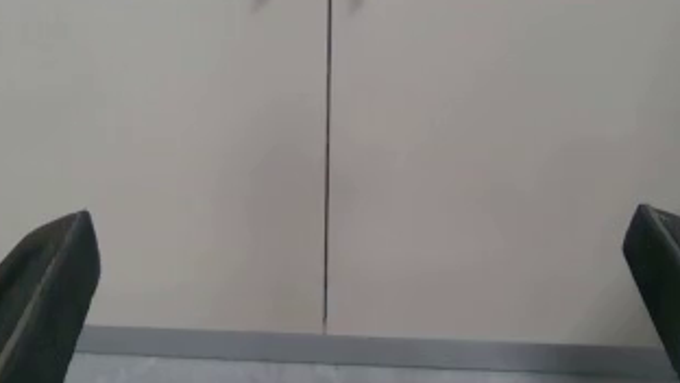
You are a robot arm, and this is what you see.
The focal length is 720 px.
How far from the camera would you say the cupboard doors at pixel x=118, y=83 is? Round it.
0.70 m

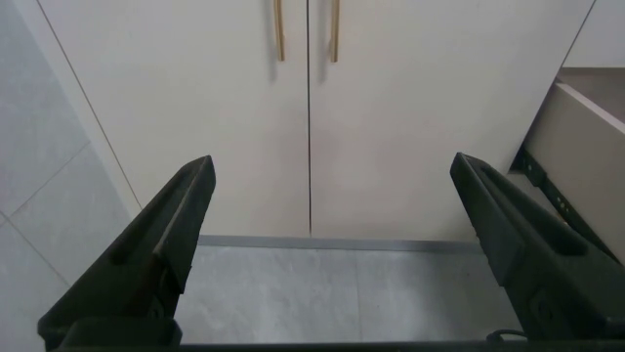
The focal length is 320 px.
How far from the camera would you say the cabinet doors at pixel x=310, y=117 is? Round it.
0.60 m

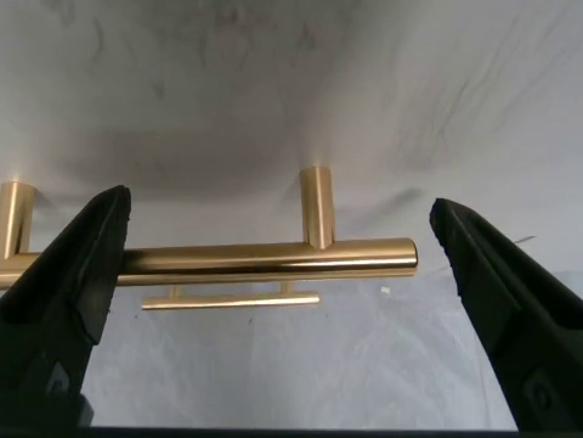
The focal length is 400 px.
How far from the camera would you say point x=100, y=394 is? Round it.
0.50 m

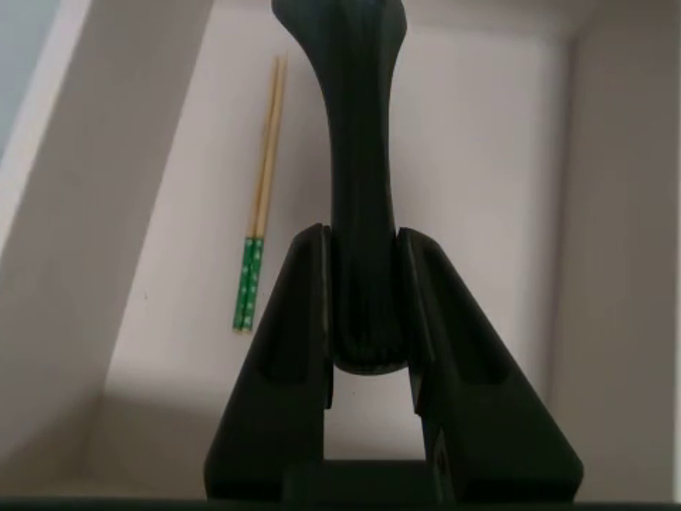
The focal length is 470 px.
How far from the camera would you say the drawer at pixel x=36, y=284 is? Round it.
0.26 m

